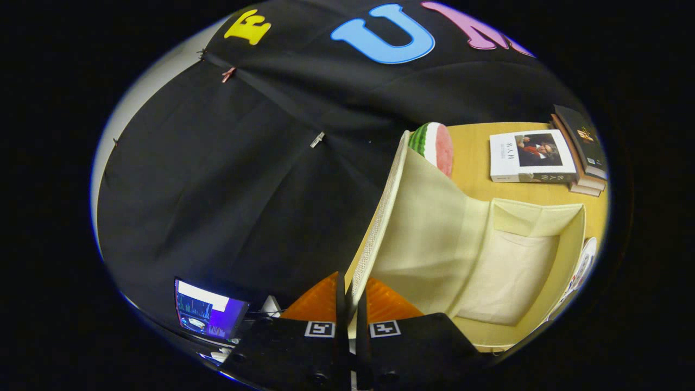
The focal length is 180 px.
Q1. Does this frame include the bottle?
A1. no

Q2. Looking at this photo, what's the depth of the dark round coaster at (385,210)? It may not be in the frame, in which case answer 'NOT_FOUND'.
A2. NOT_FOUND

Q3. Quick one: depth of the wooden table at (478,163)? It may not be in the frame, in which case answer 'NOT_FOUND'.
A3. 43.9 centimeters

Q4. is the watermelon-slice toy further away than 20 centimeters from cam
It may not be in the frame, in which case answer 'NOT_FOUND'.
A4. yes

